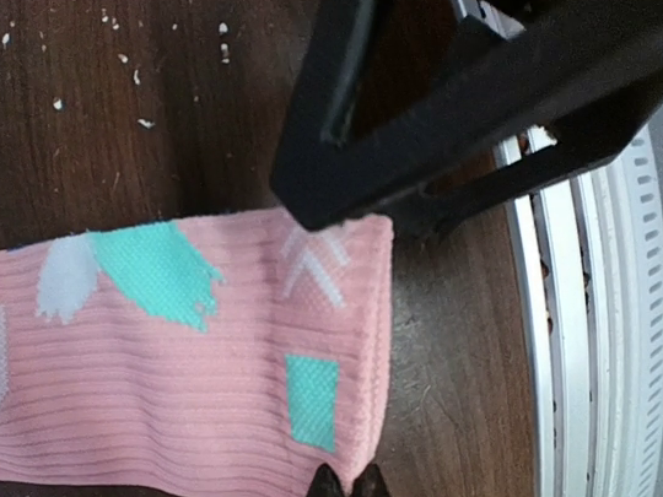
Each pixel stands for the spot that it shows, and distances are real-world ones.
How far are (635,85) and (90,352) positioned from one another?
0.164 meters

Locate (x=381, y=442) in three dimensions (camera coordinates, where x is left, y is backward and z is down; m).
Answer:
(-0.020, -0.155, 0.079)

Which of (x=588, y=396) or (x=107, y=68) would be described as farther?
(x=588, y=396)

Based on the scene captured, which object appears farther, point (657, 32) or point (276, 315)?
point (276, 315)

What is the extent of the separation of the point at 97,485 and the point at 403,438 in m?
0.126

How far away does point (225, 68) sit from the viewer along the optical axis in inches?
5.34

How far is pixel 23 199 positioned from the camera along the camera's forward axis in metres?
0.117

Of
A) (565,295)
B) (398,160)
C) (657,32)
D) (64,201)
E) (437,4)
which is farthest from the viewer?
(565,295)

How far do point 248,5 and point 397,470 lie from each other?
0.648 ft

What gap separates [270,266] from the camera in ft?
0.318

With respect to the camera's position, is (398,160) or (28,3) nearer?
(398,160)

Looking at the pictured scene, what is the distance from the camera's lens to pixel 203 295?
0.338 feet

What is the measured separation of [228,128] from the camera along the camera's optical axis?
13.7 centimetres

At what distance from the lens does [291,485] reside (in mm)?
101

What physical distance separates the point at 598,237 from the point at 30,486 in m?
0.287

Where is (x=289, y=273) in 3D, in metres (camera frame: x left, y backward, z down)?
(0.010, -0.094, 0.006)

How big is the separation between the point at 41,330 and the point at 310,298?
0.298 feet

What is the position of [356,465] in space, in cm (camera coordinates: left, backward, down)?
(-0.5, -8.0, 4.6)

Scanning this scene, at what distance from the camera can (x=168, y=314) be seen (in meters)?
0.104

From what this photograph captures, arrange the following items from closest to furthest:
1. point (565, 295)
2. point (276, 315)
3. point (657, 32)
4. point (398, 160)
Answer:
point (657, 32) < point (398, 160) < point (276, 315) < point (565, 295)

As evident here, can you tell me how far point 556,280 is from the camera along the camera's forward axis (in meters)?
0.179

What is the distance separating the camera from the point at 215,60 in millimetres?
135

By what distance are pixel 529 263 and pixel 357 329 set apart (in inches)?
4.84
